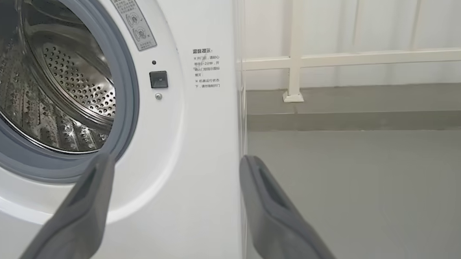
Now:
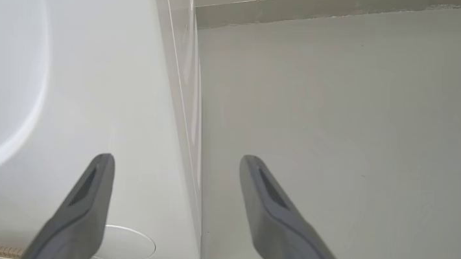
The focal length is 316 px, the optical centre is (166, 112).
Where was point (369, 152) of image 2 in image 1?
[389, 249]
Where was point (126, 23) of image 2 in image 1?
[221, 146]
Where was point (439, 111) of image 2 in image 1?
[453, 219]
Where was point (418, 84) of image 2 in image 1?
[436, 195]
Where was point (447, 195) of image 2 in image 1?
out of view
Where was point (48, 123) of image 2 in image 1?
[164, 193]
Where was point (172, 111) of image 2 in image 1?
[238, 194]
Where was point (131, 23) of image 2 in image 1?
[223, 146]
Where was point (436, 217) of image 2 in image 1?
out of view
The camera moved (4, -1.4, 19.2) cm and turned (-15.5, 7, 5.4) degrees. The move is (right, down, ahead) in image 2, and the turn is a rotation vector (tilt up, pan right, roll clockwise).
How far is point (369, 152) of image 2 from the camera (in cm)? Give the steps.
In image 1: (389, 249)
Lens distortion: too large to triangulate
Depth by eye ~ 52.1 cm
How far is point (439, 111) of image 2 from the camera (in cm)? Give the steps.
In image 1: (453, 219)
Lens distortion: too large to triangulate
Depth by eye ~ 55.9 cm
